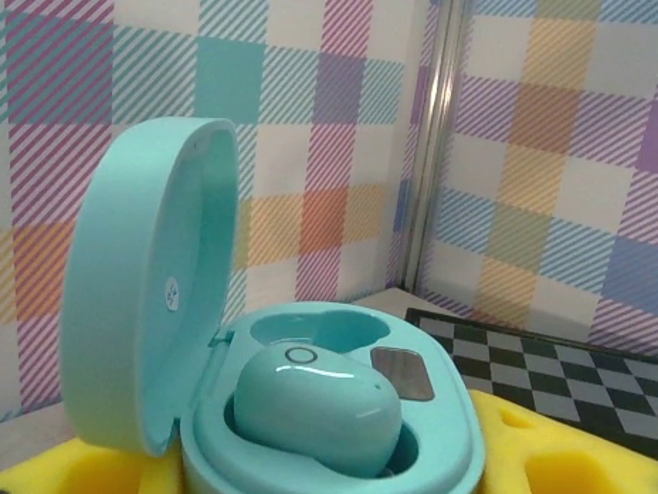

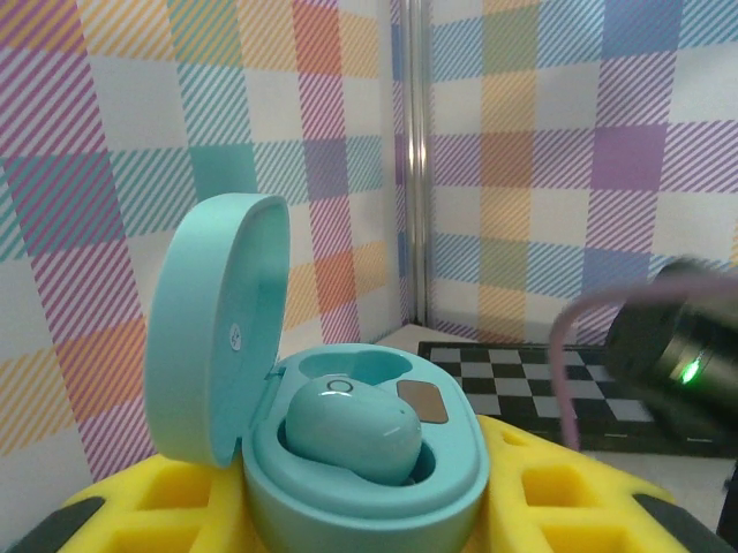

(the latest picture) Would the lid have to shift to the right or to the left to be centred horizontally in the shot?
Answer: Right.
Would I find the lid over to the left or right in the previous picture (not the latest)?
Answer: Left.
